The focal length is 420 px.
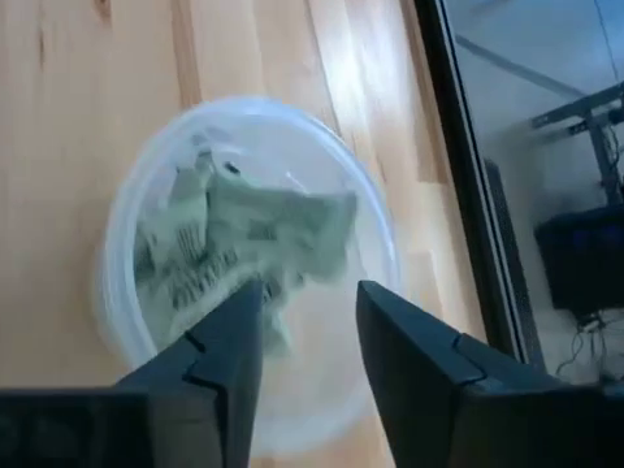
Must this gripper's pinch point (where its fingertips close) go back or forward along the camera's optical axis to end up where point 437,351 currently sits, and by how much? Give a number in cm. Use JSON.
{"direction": "back", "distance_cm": 3.9}

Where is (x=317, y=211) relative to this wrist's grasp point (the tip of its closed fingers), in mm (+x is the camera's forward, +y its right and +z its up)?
(47, 0, 26)

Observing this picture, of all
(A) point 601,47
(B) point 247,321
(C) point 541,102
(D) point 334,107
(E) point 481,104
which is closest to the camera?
(B) point 247,321

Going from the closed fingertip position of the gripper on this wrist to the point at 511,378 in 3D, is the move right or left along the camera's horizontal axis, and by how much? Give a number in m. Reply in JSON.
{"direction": "right", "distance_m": 0.026}

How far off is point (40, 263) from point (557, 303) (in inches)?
106.70

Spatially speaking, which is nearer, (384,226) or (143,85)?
(384,226)

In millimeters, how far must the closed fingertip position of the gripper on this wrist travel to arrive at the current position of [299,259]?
46

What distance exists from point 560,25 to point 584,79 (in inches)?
18.11

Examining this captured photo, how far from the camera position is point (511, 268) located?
2.189 m

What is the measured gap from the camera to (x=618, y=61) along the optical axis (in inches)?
139.99

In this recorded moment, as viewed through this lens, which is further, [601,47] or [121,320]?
[601,47]

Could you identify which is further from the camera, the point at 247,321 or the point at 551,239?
the point at 551,239

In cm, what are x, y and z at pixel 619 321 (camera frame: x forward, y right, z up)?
(276.4, 190.4, -54.5)

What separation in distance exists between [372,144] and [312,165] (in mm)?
161

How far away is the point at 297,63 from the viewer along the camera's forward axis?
0.274m

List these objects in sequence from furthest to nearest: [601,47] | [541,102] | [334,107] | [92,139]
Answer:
[601,47], [541,102], [334,107], [92,139]

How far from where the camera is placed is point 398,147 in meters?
0.326

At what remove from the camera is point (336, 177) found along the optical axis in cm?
15.8

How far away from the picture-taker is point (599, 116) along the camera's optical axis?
261.8 cm

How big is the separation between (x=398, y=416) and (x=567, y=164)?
10.970 feet

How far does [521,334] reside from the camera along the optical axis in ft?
1.157

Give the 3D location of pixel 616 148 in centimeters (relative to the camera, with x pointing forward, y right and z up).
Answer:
(260.0, 178.1, 50.0)

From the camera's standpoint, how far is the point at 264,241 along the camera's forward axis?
15.4 cm

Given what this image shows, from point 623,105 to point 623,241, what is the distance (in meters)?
0.786

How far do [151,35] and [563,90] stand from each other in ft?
11.969

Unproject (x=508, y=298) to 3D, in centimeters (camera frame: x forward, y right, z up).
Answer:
(35.2, 15.7, -5.2)

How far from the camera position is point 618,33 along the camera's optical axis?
141.14 inches
